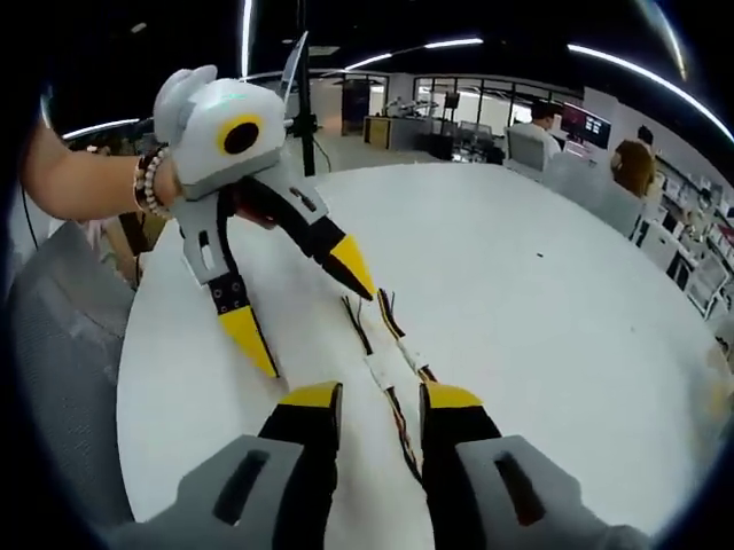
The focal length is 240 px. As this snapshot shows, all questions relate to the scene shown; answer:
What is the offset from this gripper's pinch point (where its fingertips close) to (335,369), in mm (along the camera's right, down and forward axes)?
(-43, 16, 52)

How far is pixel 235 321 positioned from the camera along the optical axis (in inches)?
5.29

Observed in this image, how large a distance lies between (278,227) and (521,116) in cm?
641.9

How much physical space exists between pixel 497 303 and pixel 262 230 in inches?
13.50

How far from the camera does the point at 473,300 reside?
0.24m

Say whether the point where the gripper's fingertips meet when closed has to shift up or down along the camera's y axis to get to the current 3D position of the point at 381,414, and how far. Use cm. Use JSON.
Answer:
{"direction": "down", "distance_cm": 4.1}

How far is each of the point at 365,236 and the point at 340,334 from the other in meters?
0.17

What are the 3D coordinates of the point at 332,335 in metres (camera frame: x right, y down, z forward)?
(-0.039, 0.049, 0.206)

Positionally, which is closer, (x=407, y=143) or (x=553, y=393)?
(x=553, y=393)

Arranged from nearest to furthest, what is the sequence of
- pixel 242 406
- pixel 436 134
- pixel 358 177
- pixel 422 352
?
pixel 242 406 → pixel 422 352 → pixel 358 177 → pixel 436 134

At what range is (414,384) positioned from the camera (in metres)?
0.17

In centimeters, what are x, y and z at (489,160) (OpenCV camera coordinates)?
(214.3, -224.7, 387.1)

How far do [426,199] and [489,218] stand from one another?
0.13 meters

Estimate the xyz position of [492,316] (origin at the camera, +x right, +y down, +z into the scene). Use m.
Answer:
(0.119, 0.039, 0.226)

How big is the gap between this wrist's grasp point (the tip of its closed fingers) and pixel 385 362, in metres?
0.06

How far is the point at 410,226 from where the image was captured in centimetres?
36.5

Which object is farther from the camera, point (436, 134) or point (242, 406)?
point (436, 134)

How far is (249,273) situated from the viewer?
26.6 centimetres

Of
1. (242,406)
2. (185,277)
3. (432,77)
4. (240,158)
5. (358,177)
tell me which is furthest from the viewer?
(432,77)

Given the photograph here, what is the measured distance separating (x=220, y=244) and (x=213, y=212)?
2.3 cm

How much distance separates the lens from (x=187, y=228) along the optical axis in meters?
0.12

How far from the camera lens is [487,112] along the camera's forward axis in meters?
4.38

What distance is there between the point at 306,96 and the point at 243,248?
1.815ft

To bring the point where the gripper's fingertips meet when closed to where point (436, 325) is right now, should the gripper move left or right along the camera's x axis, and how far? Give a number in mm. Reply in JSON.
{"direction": "right", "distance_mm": 44}

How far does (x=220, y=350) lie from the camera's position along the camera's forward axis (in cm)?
18.2

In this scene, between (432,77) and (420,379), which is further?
(432,77)

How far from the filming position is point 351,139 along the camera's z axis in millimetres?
4958
